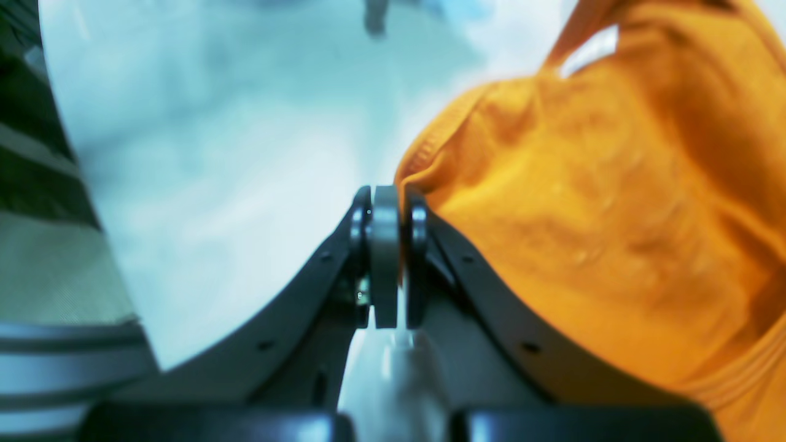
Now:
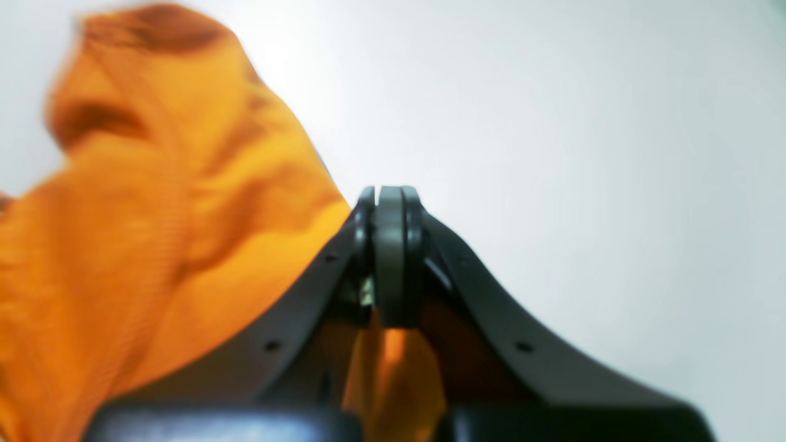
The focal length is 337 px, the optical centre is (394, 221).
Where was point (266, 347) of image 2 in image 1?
on the gripper
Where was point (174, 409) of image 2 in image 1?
on the gripper
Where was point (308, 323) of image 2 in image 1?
on the gripper
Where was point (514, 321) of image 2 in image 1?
on the gripper
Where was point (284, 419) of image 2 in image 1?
on the gripper
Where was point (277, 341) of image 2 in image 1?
on the gripper
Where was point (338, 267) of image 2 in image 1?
on the gripper
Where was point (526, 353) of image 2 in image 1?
on the gripper
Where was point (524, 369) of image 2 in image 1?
on the gripper
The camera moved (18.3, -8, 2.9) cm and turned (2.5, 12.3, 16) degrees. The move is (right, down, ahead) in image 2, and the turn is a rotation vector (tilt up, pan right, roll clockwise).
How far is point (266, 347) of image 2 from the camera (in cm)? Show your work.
Same point in image 1: it moves with the camera, so can't triangulate
Depth by eye: about 5.8 cm
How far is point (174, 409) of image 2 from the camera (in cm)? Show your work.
Same point in image 1: it moves with the camera, so can't triangulate
Depth by eye: about 3.9 cm
